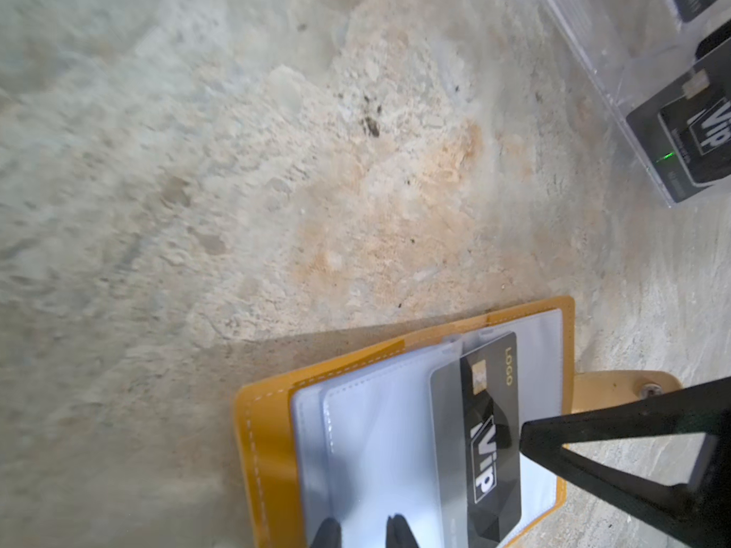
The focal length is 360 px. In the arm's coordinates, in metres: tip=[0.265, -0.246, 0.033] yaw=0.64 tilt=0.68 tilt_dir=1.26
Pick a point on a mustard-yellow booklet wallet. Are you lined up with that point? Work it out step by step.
Mustard-yellow booklet wallet: at (267, 460)
Spot straight below the gripper: (344, 507)
Offset right in the image ≈ -0.022 m
Offset up in the image ≈ 0.018 m
Image right, in the arm's axes = (cos(yaw), sin(yaw)) = (cos(0.64), sin(0.64)) = (0.802, 0.597)
Image up, in the arm's axes = (-sin(yaw), cos(yaw)) = (-0.597, 0.802)
Move = offset right × image right + offset up × image up = -0.022 × (0.802, 0.597) + 0.018 × (-0.597, 0.802) = (-0.028, 0.001) m
New position = tip + move = (0.265, -0.246) + (-0.028, 0.001) = (0.237, -0.245) m
Distance to move = √((-0.028)² + 0.001²) = 0.028 m
Lined up (within 0.02 m)? 0.028 ≥ 0.02, so no
